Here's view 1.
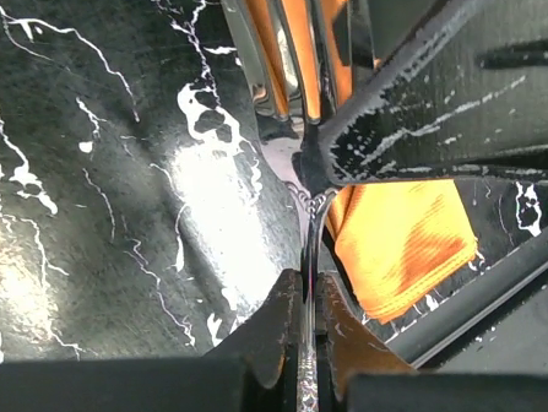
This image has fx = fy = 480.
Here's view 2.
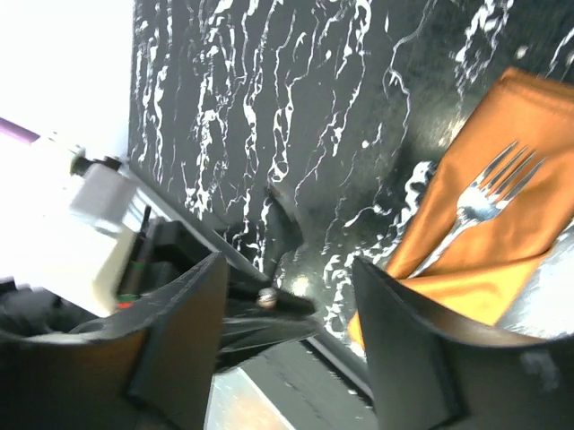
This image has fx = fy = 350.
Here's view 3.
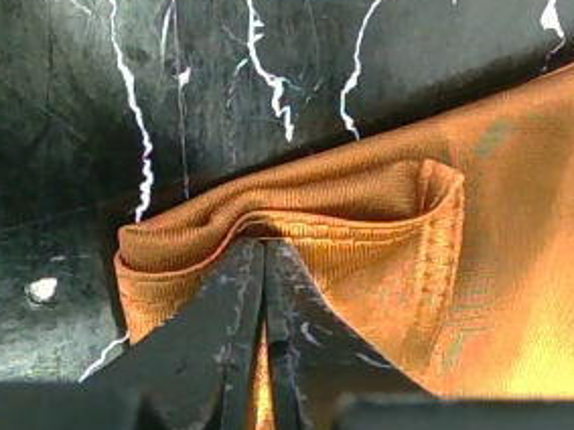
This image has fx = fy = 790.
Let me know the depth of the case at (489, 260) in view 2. Roughly 0.242m
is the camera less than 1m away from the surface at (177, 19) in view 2 Yep
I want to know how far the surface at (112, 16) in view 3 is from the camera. Roughly 0.123m
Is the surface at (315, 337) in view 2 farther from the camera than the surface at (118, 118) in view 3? Yep
